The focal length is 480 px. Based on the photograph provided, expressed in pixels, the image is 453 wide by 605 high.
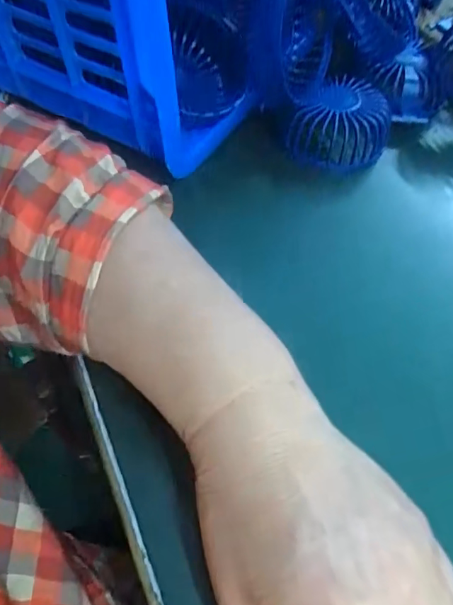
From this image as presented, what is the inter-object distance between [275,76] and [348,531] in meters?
0.350

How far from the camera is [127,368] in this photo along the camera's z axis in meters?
0.218

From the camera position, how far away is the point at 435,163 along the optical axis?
0.421m

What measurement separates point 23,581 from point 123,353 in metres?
0.122

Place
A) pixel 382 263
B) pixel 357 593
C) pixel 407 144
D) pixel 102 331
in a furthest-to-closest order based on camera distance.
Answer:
pixel 407 144
pixel 382 263
pixel 102 331
pixel 357 593

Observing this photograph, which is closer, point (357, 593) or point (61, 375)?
point (357, 593)

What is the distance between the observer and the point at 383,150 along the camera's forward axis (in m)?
0.376

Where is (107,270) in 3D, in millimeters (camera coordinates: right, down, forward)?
(-54, -15, 218)

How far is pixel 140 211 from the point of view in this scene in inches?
9.38

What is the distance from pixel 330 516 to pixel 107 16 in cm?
29.7

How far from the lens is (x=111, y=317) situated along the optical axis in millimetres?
215

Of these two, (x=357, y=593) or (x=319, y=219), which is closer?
(x=357, y=593)

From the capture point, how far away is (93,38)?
12.20 inches

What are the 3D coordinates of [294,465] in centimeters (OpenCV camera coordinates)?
(2.4, 5.9, 17.5)

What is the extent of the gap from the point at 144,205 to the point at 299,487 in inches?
5.89

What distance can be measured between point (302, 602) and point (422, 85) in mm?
397

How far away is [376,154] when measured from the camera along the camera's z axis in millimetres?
376

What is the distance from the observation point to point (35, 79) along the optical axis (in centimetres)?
35.6

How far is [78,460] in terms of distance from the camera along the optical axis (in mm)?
787

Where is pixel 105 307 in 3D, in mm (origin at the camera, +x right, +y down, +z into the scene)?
(-54, 2, 216)

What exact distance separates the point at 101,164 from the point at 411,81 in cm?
28.6

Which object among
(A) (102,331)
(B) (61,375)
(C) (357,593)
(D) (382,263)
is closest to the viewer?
(C) (357,593)

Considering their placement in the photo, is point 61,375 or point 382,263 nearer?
point 382,263
